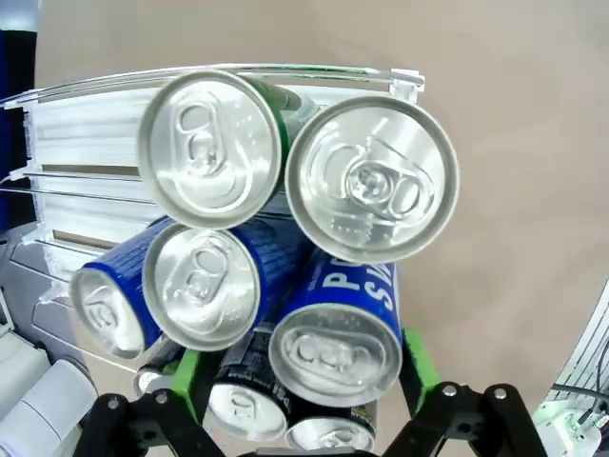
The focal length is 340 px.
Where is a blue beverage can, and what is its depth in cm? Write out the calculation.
Pixel: (335, 347)
Edge pixels: (280, 320), (401, 341)
Apparent size = √((401 - 280)² + (341 - 320)²) = 123 px
True size ≈ 4.8 cm
Depth = focal length × true size / apparent size = 340 × 4.8 / 123 = 13.3 cm
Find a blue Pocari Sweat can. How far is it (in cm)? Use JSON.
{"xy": [212, 281], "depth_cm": 13.0}
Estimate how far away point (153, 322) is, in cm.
14.1
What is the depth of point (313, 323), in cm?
12.9
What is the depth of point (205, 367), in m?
0.130
